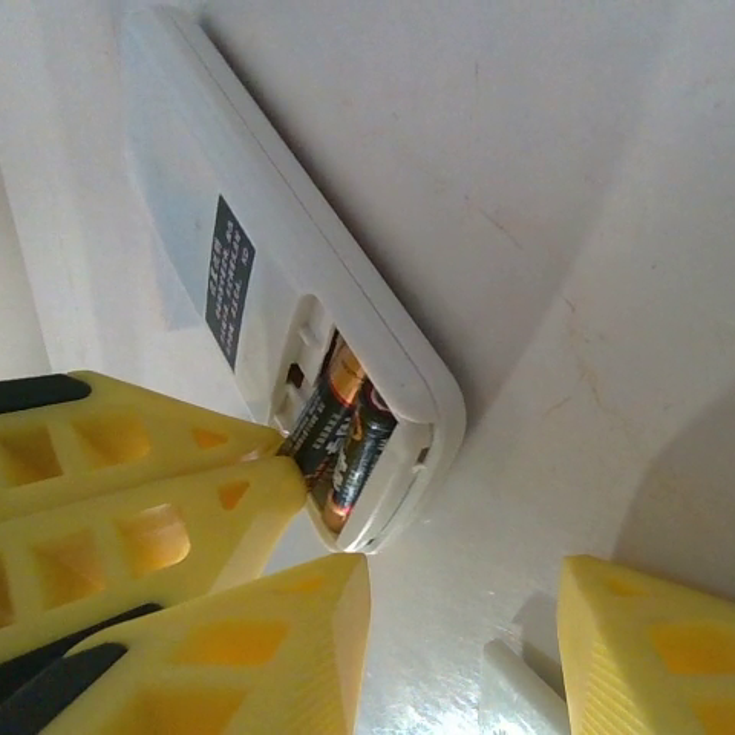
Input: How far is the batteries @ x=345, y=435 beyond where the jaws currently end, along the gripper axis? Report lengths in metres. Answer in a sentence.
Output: Ignoring sideways offset, the batteries @ x=345, y=435 is ahead of the fingertips along the tool axis by 0.02 metres.
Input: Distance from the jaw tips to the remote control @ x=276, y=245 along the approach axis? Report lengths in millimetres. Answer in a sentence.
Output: Ignoring sideways offset, the remote control @ x=276, y=245 is ahead of the fingertips along the tool axis by 34 millimetres.
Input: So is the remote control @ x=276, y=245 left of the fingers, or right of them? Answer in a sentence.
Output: To grasp the remote control @ x=276, y=245, the jaws have to slide left.
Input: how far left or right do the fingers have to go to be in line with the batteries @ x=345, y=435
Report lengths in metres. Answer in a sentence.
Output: Lining my fingers up with the batteries @ x=345, y=435 takes a sideways move of 0.02 metres to the left.
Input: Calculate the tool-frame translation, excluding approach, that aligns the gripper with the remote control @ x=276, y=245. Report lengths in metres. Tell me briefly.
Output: Shift 0.03 metres to the left and 0.04 metres up.
